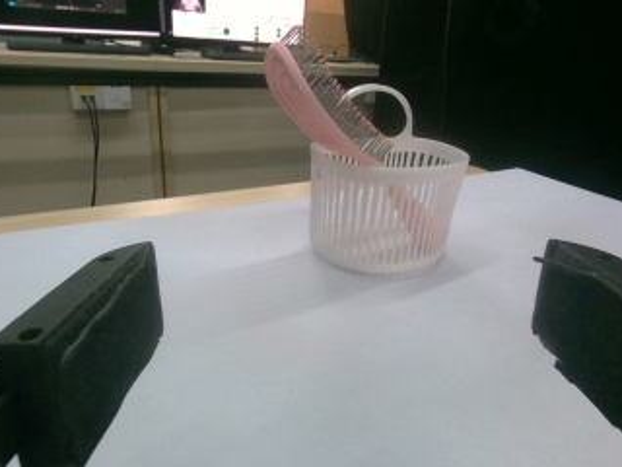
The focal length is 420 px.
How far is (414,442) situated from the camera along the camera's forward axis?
21.1 centimetres

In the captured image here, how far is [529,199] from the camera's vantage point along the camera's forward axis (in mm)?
566

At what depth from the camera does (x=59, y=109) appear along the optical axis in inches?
49.48

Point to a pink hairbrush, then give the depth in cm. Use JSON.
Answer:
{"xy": [321, 92], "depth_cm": 28.0}

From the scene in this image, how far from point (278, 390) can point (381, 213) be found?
0.505ft

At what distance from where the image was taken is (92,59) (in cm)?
121.0

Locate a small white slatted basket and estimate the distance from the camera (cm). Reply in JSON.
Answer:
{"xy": [387, 215], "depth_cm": 32.5}

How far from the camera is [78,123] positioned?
1.30 meters

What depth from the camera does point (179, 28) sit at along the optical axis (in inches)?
64.25

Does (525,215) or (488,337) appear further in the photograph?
(525,215)

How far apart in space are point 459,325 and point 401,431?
4.29 inches

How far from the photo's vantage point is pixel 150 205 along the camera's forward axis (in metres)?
0.51

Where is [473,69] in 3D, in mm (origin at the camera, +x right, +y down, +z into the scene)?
(596, -604, 1551)

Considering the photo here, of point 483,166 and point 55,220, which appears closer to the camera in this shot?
point 55,220

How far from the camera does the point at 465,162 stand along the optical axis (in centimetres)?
34.1

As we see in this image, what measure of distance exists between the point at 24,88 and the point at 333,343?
4.377 feet

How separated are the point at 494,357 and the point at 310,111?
203 mm

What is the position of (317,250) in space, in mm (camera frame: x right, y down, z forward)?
(6, 14, 369)

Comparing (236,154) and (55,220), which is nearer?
(55,220)
